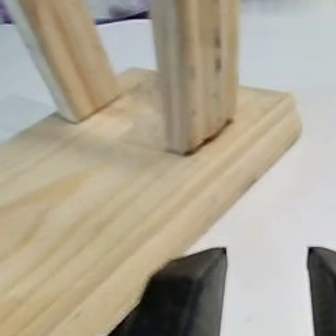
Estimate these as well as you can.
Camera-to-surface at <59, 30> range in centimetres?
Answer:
24.9 cm
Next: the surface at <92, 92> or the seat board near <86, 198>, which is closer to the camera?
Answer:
the seat board near <86, 198>
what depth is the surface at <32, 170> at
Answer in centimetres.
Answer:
24.1 cm
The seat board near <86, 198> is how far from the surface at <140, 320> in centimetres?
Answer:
14.0 cm
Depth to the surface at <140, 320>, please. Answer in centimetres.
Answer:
6.8 cm
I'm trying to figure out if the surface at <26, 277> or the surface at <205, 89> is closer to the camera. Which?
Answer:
the surface at <26, 277>
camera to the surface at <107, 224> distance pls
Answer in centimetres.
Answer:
18.3 cm
